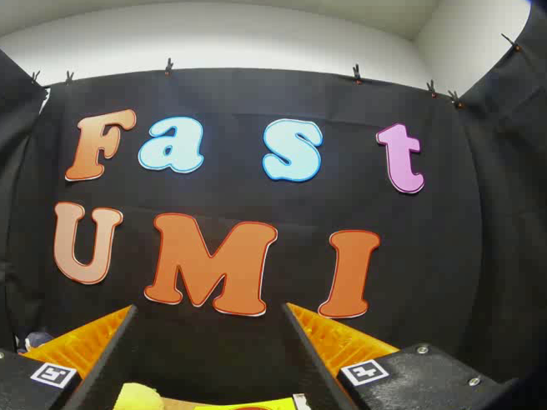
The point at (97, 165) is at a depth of 88.5 centimetres.
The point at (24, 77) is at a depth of 84.7 centimetres.
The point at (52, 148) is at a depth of 91.9 centimetres.
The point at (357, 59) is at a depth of 178.4 centimetres.
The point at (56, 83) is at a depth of 105.9 centimetres.
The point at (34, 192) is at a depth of 83.8 centimetres.
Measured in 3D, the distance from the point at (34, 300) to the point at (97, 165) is 71.6 centimetres.
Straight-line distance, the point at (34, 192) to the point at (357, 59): 230.8 centimetres.
